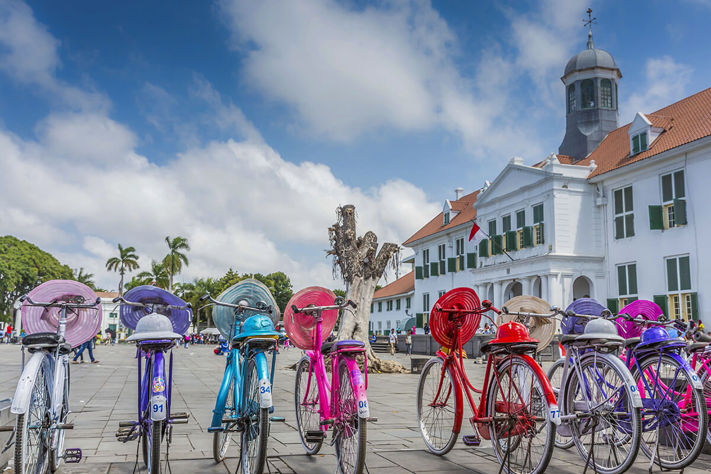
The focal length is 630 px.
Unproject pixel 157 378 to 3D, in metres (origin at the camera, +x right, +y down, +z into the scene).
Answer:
(-1.32, 0.95, 4.23)

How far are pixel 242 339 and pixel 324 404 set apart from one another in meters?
0.85

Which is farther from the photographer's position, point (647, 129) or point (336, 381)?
point (647, 129)

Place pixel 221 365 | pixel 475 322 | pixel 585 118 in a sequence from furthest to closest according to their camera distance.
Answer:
1. pixel 585 118
2. pixel 221 365
3. pixel 475 322

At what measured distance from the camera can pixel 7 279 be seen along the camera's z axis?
58.3 meters

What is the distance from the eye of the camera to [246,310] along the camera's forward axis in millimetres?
5504

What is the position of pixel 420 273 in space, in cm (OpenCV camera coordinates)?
(479, 269, 4662)

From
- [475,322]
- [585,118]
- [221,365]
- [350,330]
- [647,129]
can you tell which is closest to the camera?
[475,322]

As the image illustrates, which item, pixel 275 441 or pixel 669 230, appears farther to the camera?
pixel 669 230

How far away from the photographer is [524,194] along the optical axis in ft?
106

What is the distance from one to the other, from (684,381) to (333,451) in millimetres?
3067

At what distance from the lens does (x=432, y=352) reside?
3191cm

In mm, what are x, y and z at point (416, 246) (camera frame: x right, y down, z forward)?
(4730, 708, 48750)

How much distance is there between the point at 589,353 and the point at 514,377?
2.08 feet

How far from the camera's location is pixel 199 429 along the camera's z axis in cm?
711

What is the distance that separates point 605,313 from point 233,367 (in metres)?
3.19

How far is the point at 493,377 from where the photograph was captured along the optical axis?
5.11 metres

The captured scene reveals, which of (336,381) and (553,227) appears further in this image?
(553,227)

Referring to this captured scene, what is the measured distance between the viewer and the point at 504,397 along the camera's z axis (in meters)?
4.91

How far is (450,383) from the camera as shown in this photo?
18.2 ft

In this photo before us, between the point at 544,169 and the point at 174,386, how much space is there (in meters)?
22.2

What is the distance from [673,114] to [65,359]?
2938cm

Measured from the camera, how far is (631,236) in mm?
26906
